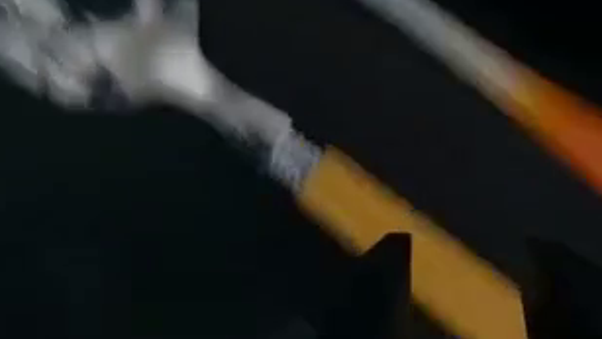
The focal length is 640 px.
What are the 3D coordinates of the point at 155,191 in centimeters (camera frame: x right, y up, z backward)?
(-3.1, -0.5, -14.9)

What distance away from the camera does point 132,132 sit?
0.488 feet

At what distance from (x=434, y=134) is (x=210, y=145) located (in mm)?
53

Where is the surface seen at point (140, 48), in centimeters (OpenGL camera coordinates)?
(-3.4, 2.7, -14.7)

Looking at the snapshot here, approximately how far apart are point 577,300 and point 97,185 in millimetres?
108

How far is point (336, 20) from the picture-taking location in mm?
153

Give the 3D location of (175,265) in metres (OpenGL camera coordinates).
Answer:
(-0.027, -0.021, -0.150)

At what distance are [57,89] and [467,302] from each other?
10.3cm

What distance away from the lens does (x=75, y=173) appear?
0.148m

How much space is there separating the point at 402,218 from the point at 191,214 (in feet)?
0.158

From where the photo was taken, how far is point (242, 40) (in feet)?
0.494

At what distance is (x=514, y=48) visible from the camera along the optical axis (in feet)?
0.513

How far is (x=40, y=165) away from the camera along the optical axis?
0.147 meters

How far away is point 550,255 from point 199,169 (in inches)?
3.35

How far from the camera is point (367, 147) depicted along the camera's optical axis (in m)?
0.154

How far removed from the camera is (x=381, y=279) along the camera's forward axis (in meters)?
0.084

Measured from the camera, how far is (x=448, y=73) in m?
0.156
